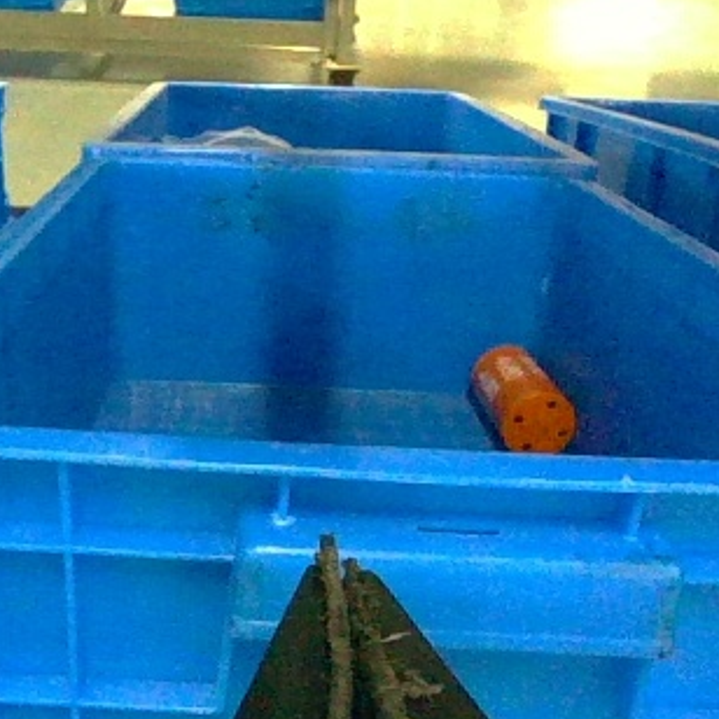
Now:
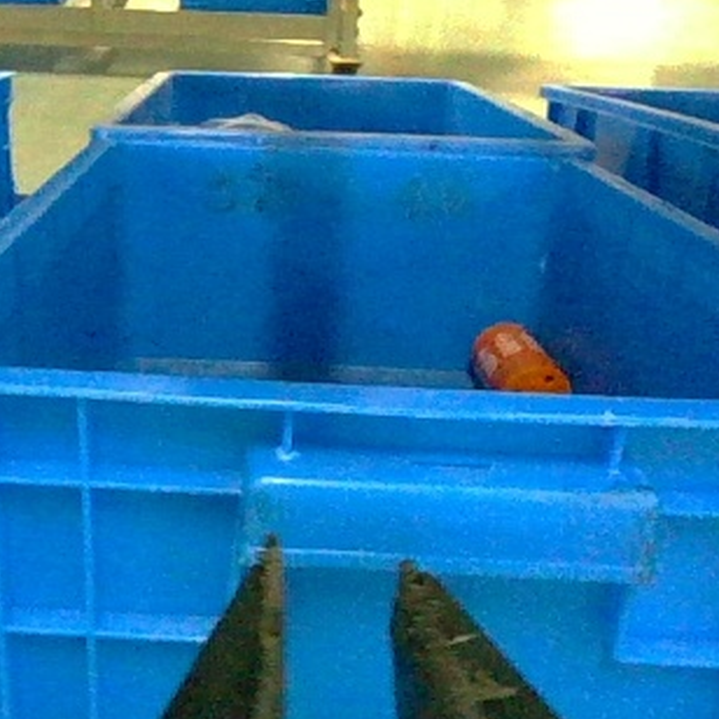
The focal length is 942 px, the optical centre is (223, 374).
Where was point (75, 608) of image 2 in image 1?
[58, 676]
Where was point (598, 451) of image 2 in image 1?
[615, 517]
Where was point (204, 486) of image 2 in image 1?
[194, 553]
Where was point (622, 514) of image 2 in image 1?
[641, 585]
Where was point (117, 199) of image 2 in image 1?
[109, 219]
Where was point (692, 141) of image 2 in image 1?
[695, 158]
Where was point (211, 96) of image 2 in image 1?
[206, 108]
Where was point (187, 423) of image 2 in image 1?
[177, 486]
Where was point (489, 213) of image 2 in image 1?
[490, 234]
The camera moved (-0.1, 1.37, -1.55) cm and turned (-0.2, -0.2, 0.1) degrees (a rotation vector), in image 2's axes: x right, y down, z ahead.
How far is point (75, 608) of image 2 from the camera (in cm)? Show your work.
Match in image 1: (58, 676)
Lens distortion: small
Without the rotation = (58, 676) rotated by (0.2, 0.2, -0.1) degrees = (62, 672)
Shift in y = 672 - 608 = 64 px
Pixels from centre = 672 - 374 = 298 px
Depth = (focal length * move down - pixels from centre * move ahead) / shift = (942 * 1.37 - 298 * (-1.55)) / 64 = (1290.54 - (-461.9)) / 64 = 1752.44 / 64 = 27.4 cm
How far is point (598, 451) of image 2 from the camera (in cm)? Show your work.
Match in image 1: (615, 517)
Lens distortion: small
Without the rotation = (615, 517) rotated by (0.2, 0.2, -0.1) degrees = (619, 513)
Shift in y = 513 - 451 = 62 px
Pixels from centre = 513 - 374 = 139 px
Depth = (focal length * move down - pixels from centre * move ahead) / shift = (942 * 1.37 - 139 * (-1.55)) / 62 = (1290.54 - (-215.45)) / 62 = 1505.99 / 62 = 24.3 cm
